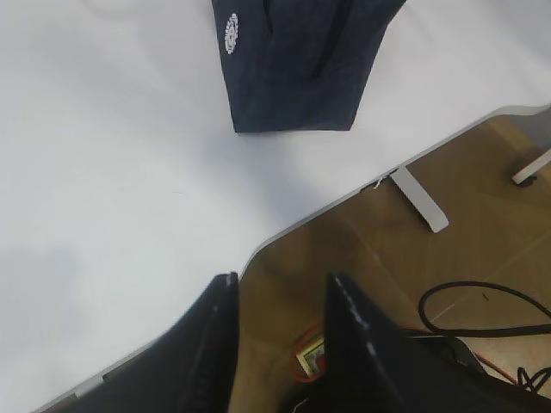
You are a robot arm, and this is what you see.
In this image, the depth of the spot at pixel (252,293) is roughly 107.0 centimeters.
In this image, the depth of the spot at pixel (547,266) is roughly 118.9 centimeters.
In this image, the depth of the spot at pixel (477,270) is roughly 116.2 centimeters.
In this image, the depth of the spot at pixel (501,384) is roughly 56.9 centimeters.
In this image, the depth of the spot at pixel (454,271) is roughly 115.2 centimeters.
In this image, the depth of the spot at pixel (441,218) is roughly 118.7 centimeters.
